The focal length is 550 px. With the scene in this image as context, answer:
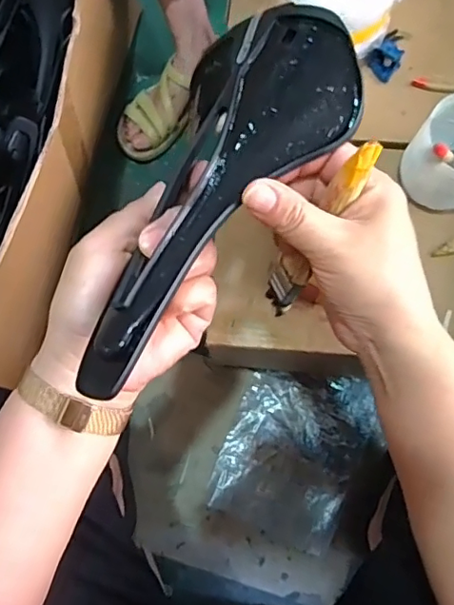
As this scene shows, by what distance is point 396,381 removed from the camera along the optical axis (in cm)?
29.5

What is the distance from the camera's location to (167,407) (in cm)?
82.1

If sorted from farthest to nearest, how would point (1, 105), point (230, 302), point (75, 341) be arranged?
1. point (1, 105)
2. point (230, 302)
3. point (75, 341)

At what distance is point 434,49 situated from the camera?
652 mm

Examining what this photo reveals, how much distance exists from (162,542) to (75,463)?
54.4 cm

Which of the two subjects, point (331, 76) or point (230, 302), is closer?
point (331, 76)

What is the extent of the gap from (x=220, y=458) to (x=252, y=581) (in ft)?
0.56

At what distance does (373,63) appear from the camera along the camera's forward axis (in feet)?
2.12

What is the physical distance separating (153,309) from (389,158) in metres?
0.45

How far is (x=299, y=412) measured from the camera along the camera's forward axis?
0.81m

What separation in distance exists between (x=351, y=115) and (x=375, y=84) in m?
0.41

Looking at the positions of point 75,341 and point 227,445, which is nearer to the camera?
point 75,341

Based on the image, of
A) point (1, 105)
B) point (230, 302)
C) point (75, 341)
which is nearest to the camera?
point (75, 341)

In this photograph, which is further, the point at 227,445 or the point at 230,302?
the point at 227,445

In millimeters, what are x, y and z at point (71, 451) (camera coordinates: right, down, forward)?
(-84, 80, 294)

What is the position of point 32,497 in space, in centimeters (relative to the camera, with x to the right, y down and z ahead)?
(-10.4, 10.5, 29.1)

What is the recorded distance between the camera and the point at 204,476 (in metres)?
0.79

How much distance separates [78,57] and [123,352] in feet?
1.56

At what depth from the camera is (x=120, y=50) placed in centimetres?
88.5

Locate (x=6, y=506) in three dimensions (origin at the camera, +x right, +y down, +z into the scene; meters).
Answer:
(-0.116, 0.107, 0.286)

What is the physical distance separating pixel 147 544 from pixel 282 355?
0.33 m

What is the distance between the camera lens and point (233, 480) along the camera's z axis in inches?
30.92

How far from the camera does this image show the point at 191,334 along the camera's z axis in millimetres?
312
